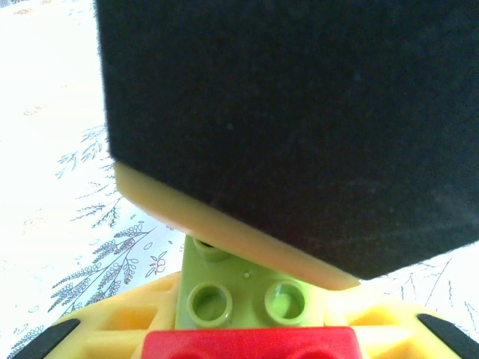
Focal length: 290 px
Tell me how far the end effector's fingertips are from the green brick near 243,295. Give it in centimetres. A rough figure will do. 2 cm
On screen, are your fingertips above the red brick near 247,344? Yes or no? yes
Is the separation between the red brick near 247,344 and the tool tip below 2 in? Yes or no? yes
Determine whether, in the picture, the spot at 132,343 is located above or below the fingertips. below
